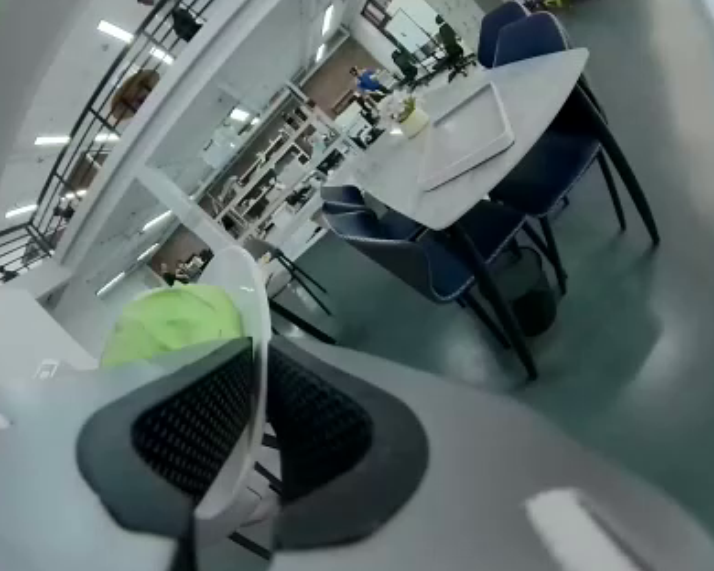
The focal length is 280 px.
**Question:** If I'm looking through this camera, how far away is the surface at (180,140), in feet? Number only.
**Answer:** 9.9

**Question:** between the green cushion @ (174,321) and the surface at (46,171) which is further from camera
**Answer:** surface at (46,171)

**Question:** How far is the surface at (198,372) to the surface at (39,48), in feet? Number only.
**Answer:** 16.0

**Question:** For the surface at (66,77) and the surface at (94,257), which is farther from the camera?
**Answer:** surface at (94,257)

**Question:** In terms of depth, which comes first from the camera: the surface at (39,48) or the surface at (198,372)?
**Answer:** surface at (198,372)

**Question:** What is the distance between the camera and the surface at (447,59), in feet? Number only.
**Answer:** 14.5

